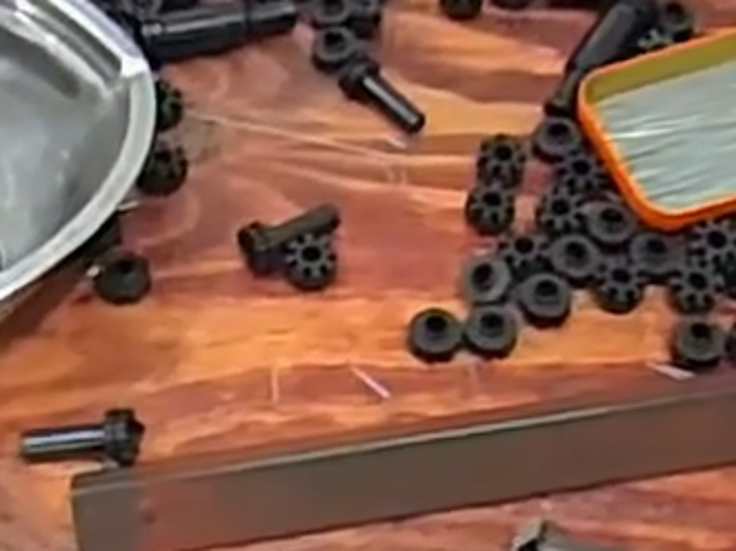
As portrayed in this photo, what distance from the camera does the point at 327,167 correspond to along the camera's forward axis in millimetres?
590

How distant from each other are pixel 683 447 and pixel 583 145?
0.133 meters

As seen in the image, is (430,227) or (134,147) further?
(430,227)

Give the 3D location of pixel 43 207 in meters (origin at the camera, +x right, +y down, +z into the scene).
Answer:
(-0.124, -0.026, 0.572)

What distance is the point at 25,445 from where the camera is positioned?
516 mm

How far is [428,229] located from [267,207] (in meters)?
0.062

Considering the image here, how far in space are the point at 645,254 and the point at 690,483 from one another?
91 millimetres

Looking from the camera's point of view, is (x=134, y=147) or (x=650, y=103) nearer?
(x=134, y=147)

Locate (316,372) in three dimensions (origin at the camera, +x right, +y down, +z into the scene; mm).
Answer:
(-18, 34, 538)

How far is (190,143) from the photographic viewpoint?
59.7 centimetres

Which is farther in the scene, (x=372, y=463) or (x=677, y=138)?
(x=677, y=138)

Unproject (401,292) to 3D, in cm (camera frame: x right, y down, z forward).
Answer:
(1.2, 0.6, 56.0)

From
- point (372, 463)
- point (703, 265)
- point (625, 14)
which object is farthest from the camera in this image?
point (625, 14)

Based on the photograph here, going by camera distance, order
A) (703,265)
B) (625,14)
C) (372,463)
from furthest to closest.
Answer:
(625,14)
(703,265)
(372,463)

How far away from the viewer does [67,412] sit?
0.531 metres

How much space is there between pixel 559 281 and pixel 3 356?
0.204m

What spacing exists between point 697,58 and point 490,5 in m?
0.091

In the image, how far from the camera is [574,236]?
0.565 meters

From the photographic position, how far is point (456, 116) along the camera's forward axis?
604mm

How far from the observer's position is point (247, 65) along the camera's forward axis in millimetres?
623

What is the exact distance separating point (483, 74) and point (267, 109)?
9.3cm

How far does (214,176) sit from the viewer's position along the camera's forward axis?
587mm

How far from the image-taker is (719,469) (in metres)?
0.518
